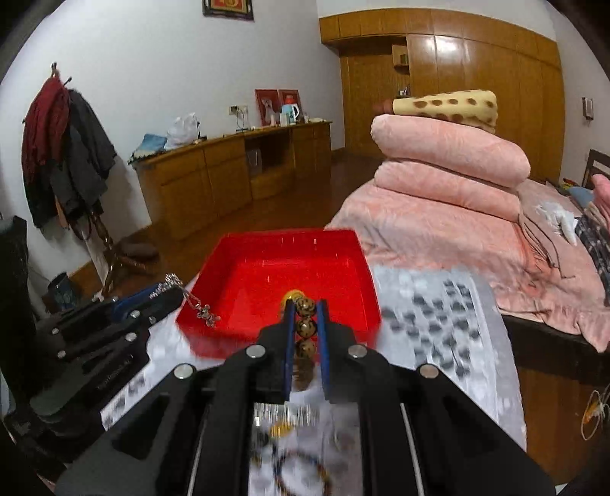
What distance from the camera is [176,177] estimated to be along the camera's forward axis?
130.5 cm

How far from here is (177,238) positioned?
4.762ft

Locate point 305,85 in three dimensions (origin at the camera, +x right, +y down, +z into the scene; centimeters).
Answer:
(-1.3, -220.1, 257.3)

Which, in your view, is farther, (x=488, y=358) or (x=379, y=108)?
(x=379, y=108)

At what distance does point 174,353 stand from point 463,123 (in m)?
1.052

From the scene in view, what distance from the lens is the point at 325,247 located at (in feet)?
1.419

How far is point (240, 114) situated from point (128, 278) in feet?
5.919

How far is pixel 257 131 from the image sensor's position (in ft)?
5.610

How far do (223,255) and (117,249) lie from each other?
1402mm

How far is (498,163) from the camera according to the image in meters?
0.557

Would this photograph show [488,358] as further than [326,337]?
Yes

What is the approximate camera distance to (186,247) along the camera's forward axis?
4.883 feet

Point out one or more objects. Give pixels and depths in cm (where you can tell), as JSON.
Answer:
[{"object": "red box", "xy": [236, 266], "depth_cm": 45.1}, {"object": "white leaf-patterned bedspread", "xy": [439, 305], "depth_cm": 32.1}, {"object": "brown bead bracelet", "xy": [306, 327]}, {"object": "chain", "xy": [198, 305]}]

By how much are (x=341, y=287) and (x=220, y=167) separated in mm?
1518

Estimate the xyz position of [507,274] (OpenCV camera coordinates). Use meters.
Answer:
(0.618, 0.073, 0.520)

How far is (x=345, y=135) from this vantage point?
143.94 inches

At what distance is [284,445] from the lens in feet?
0.588

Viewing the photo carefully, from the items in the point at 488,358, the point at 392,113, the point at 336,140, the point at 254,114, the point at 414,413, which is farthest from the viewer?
the point at 336,140
